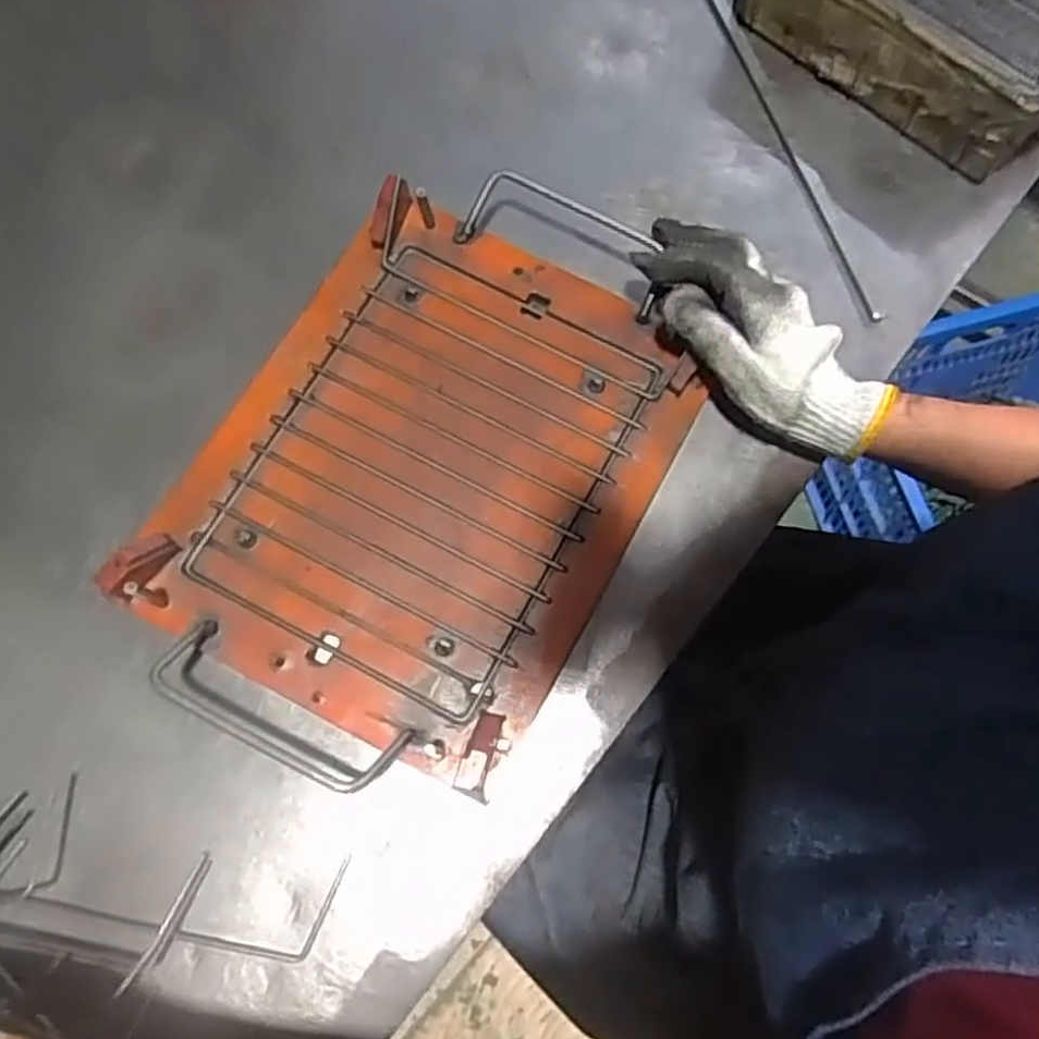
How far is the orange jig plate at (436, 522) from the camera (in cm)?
48.5
